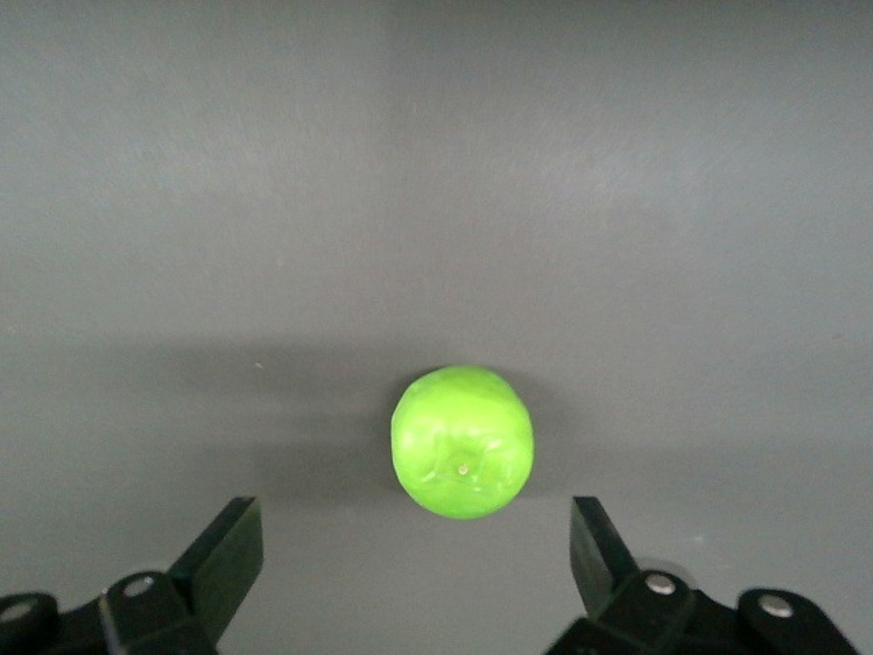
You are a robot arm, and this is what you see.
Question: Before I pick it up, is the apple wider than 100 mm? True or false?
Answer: false

